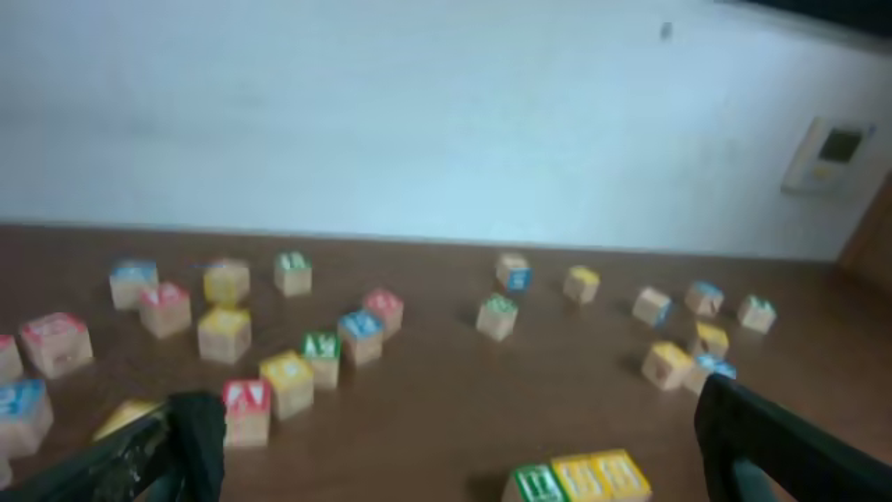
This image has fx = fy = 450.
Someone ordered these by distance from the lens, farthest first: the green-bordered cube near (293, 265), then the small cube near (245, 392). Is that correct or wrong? Correct.
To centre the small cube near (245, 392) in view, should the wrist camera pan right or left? Left.
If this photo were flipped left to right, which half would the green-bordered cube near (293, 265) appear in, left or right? Right.
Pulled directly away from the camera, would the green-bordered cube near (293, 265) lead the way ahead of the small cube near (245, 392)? Yes.
